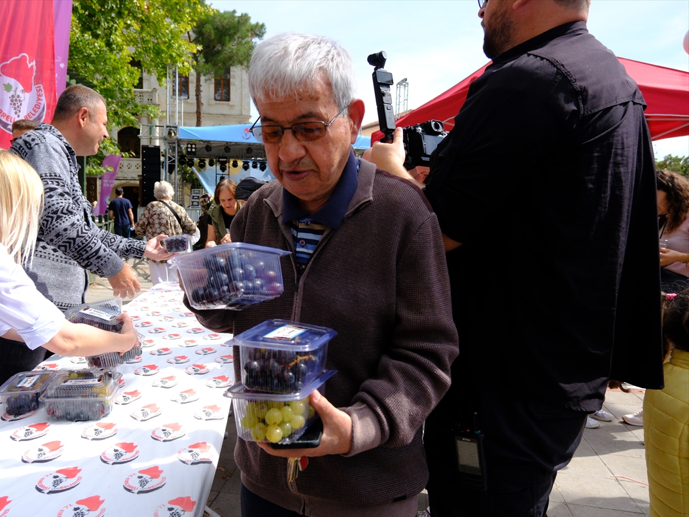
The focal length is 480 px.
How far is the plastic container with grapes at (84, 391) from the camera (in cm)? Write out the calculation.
Endpoints: (42, 395), (115, 395)
Actual size ≈ 28.6 cm
Apparent size = 115 − 42 = 73 px
Distance = focal length × actual size / apparent size = 480 × 28.6 / 73 = 188.1 cm
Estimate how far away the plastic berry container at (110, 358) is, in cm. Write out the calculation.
Endpoints: (87, 364), (142, 352)
Actual size ≈ 25.7 cm
Apparent size = √((142 − 87)² + (364 − 352)²) = 56 px
Distance = focal length × actual size / apparent size = 480 × 25.7 / 56 = 220.3 cm
